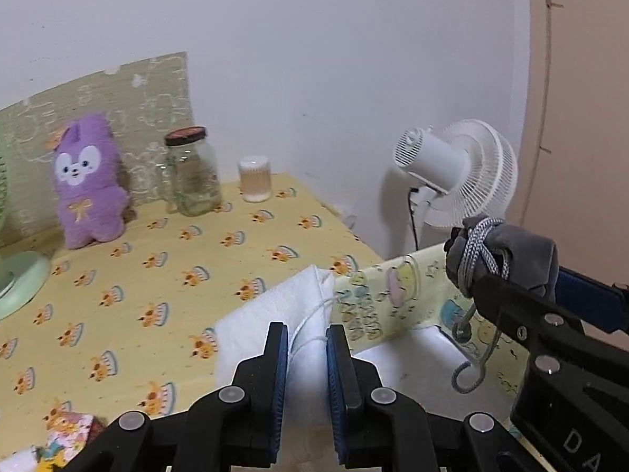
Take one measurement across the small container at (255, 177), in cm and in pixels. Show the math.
Real span ≈ 8.1 cm
Edge pixels: (252, 156), (258, 201)
Span in pixels = sqrt((258 - 252)^2 + (201 - 156)^2) = 45 px
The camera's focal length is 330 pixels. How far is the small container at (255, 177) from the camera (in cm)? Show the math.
Distance = focal length * real span / span in pixels = 330 * 8.1 / 45 = 59.4 cm
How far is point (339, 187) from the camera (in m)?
0.77
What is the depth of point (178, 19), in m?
0.45
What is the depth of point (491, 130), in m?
0.59
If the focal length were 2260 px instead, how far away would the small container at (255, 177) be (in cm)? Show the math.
Distance = focal length * real span / span in pixels = 2260 * 8.1 / 45 = 406.8 cm
